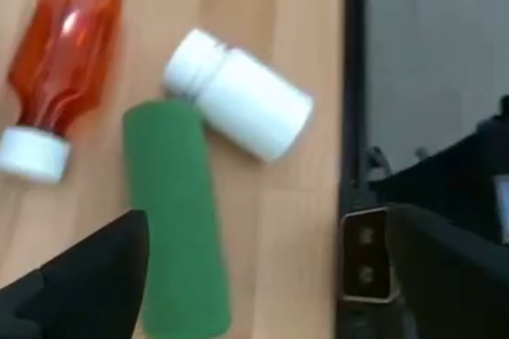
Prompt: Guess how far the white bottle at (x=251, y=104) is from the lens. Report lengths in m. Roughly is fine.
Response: 0.20

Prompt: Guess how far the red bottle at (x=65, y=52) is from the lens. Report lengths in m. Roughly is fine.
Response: 0.19

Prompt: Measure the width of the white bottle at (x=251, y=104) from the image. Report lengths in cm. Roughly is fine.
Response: 4

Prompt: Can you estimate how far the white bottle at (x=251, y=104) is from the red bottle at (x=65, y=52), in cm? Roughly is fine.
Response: 8

